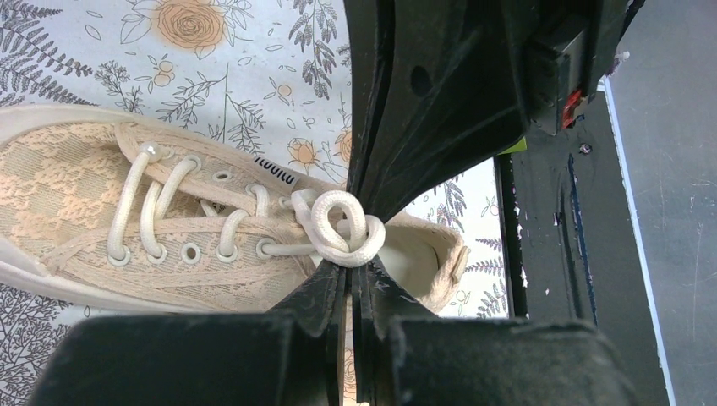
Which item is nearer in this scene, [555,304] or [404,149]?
[404,149]

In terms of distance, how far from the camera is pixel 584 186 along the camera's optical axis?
12.20 inches

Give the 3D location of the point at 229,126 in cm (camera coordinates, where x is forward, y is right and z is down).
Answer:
(23.5, -8.5, -5.2)

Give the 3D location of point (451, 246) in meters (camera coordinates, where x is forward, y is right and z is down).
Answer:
(0.163, 0.041, 0.018)

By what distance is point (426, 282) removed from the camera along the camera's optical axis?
0.522 ft

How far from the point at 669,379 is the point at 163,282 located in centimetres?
36.4

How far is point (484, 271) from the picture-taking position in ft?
0.861

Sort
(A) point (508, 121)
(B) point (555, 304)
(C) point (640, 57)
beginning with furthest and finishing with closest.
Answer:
1. (C) point (640, 57)
2. (B) point (555, 304)
3. (A) point (508, 121)

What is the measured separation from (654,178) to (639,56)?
0.474 ft

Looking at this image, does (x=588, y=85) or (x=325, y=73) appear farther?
(x=325, y=73)

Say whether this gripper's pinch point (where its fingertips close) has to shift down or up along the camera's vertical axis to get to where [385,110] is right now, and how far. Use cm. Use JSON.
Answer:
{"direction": "up", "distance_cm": 4.8}

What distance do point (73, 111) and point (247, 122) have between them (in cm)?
9.4

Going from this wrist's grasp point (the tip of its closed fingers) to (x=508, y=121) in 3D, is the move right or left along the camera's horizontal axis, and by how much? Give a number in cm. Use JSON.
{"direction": "right", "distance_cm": 5.8}

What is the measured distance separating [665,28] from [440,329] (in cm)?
55.7

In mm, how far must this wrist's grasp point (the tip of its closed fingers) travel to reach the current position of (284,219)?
34

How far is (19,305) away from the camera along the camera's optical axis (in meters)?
0.179

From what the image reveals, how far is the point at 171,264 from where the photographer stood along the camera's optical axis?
150mm

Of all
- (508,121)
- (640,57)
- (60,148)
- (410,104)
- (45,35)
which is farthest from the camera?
(640,57)

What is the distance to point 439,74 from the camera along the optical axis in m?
0.090

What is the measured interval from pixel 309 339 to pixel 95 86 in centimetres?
25.0

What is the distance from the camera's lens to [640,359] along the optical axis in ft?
0.911

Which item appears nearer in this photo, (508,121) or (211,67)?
(508,121)

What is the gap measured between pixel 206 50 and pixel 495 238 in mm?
245

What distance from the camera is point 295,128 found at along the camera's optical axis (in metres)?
0.249

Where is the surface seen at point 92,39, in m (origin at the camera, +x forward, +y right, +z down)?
(0.224, -0.167, -0.104)

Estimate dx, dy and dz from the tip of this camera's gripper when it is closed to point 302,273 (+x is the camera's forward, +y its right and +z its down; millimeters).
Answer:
(3, -22, 9)

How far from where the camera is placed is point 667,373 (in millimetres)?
283
